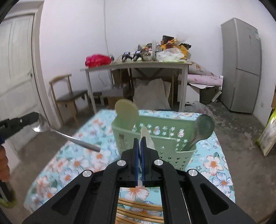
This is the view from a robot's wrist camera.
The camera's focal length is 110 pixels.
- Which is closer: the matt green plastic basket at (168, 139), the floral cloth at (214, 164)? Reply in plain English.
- The closer one is the matt green plastic basket.
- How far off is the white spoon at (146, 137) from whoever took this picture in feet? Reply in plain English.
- The camera is 0.4 ft from the white spoon at (146, 137).
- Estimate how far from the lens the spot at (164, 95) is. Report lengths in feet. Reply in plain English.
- 5.1 ft.
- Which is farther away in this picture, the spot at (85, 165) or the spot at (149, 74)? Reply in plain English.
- The farther one is the spot at (149, 74).
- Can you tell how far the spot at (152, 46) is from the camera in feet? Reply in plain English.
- Close to 4.2 ft.
